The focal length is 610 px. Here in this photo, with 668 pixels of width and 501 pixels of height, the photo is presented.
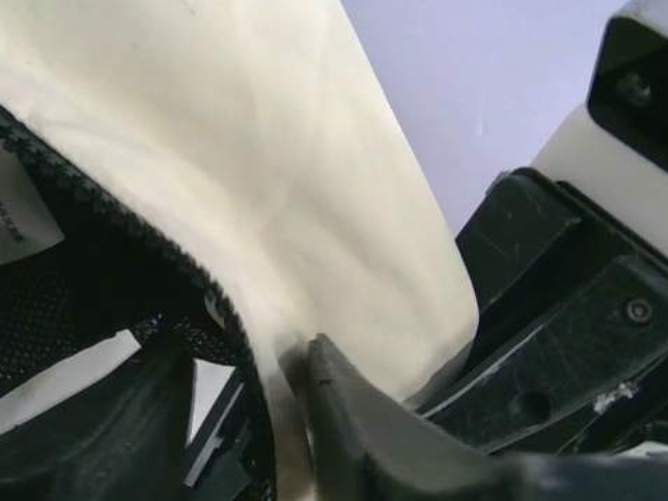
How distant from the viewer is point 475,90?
60.4 centimetres

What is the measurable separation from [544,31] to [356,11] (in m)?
0.17

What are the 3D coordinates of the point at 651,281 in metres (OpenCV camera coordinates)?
(0.077, 0.008, 0.157)

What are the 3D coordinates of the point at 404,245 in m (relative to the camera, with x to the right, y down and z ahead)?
(0.017, -0.001, 0.159)

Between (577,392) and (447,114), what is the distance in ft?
1.65

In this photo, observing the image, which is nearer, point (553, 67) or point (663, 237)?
point (663, 237)

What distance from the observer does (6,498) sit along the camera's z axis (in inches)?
1.85

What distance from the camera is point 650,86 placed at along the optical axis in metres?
0.16

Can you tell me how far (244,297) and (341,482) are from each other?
5.2 centimetres

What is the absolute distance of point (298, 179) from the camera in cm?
14.6

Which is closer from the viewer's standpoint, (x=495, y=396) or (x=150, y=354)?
(x=150, y=354)

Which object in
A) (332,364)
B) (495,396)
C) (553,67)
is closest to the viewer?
(332,364)

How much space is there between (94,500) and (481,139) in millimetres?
603

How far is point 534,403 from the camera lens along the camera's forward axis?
154mm

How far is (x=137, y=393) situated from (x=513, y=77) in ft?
1.84

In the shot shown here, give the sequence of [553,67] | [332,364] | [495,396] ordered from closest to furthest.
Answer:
[332,364] < [495,396] < [553,67]

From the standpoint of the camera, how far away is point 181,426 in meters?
0.13

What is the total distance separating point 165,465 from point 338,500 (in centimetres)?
4.4

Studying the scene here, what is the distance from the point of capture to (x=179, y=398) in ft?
0.42

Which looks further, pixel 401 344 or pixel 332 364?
pixel 401 344

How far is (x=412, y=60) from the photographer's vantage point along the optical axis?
60.1 cm

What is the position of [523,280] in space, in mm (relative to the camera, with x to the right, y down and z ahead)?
(50, 8, 167)

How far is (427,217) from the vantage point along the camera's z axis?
164mm
